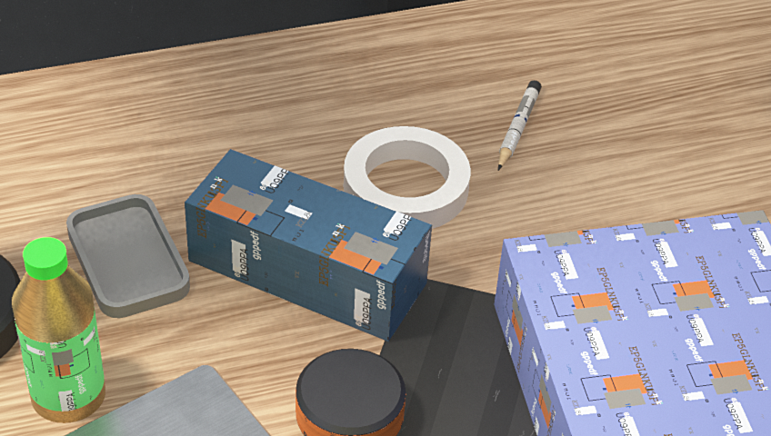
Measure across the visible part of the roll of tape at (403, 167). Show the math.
Physical span ≈ 11.7 cm
Endpoints: (353, 146), (468, 194)
Span in the image = sqrt((468 - 353)^2 + (194 - 146)^2) = 125 px
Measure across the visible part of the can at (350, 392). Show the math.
Physical span ≈ 8.4 cm
Endpoints: (295, 392), (405, 392)
Span in the image = 405 - 295 = 110 px
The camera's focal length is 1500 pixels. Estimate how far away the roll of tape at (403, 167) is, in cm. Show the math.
Depth = focal length * physical span / span in the image = 1500 * 11.7 / 125 = 140.4 cm
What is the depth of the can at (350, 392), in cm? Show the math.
Depth = focal length * physical span / span in the image = 1500 * 8.4 / 110 = 114.5 cm
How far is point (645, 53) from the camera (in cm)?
152.6
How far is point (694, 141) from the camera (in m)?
1.43
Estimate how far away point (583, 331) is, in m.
1.15
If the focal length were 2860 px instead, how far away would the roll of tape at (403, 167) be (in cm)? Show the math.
Depth = focal length * physical span / span in the image = 2860 * 11.7 / 125 = 267.7 cm
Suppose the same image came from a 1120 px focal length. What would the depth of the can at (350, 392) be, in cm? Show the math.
Depth = focal length * physical span / span in the image = 1120 * 8.4 / 110 = 85.5 cm
